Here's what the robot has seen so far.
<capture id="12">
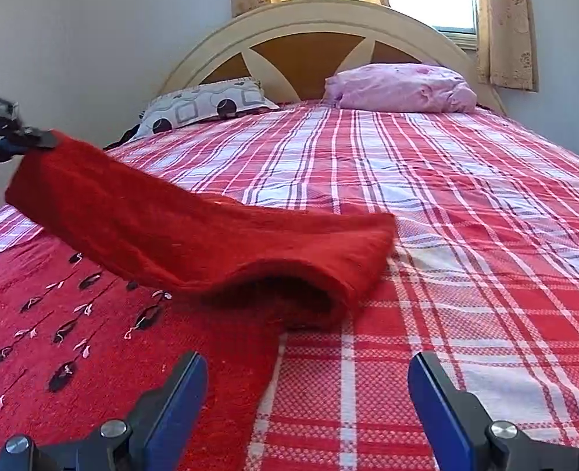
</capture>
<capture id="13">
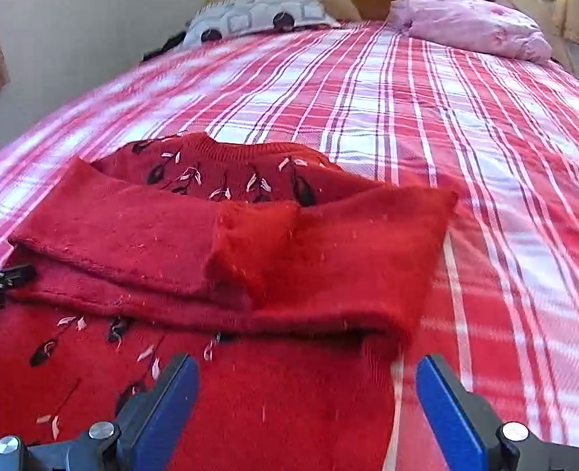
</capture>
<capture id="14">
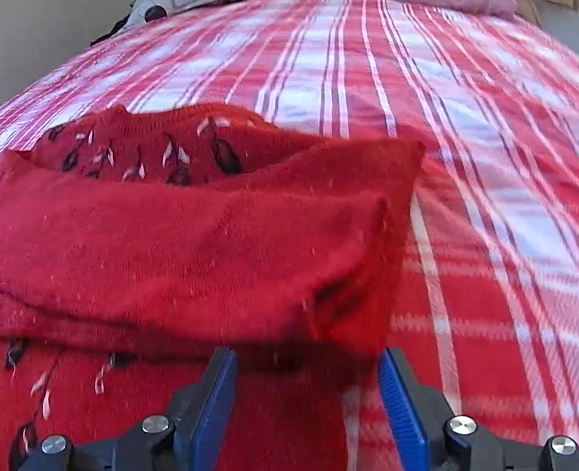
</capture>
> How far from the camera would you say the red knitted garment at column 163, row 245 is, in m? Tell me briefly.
0.182 metres.
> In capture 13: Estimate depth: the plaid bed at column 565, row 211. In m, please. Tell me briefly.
I'd say 0.295 metres.
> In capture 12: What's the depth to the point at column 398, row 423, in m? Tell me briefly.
I'd say 0.145 metres.
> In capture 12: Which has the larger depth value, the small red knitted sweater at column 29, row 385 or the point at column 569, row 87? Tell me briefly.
Probably the point at column 569, row 87.
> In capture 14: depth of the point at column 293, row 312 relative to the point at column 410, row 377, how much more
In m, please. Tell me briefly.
Close to 0.025 metres.
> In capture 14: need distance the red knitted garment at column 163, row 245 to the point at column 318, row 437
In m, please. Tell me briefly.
Looks like 0.124 metres.
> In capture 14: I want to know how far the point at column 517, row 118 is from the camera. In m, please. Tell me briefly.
Around 0.303 metres.
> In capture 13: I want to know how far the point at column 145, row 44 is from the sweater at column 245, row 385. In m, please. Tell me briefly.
About 2.222 metres.
